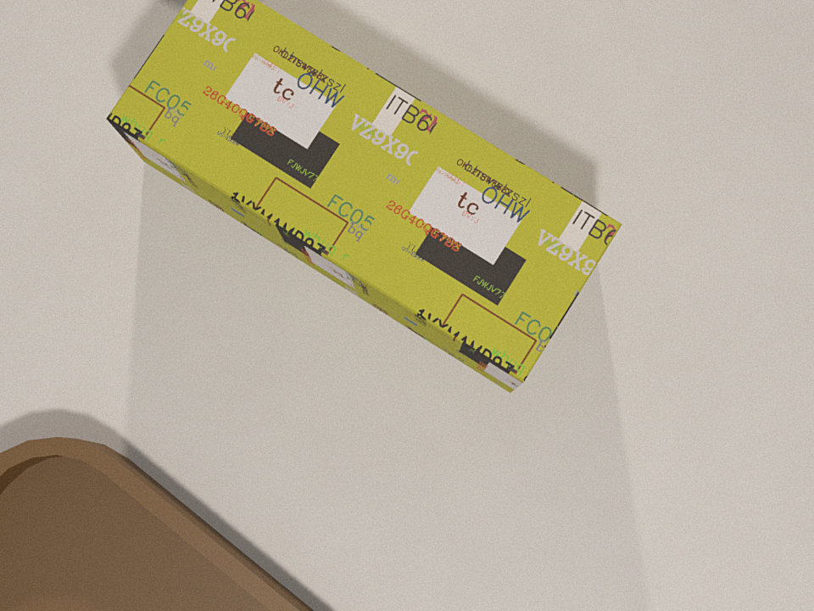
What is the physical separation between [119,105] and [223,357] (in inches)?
4.83

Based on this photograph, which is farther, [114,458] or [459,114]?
[459,114]

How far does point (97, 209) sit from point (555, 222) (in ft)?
0.699

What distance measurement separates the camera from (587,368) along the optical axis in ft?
1.796

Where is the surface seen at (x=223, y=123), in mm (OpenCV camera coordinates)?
(-73, -73, 490)

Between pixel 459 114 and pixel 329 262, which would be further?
pixel 459 114

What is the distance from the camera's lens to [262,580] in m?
0.510

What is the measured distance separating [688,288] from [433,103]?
5.62 inches

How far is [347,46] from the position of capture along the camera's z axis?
22.36 inches

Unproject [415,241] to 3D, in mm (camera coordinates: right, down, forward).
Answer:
(3, -25, 484)

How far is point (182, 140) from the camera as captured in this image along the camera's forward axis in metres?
0.490

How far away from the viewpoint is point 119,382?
0.548m

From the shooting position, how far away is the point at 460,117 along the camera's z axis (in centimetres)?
56.3

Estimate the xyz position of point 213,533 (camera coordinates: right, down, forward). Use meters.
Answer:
(-0.083, 0.097, 0.526)

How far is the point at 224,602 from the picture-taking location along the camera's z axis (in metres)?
0.532

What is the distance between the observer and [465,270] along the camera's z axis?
1.581 ft

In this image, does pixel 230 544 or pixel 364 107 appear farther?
pixel 230 544

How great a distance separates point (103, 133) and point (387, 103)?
5.90 inches

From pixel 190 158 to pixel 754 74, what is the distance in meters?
0.262

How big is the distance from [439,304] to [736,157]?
17.2 cm

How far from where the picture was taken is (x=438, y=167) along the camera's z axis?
48.7 cm
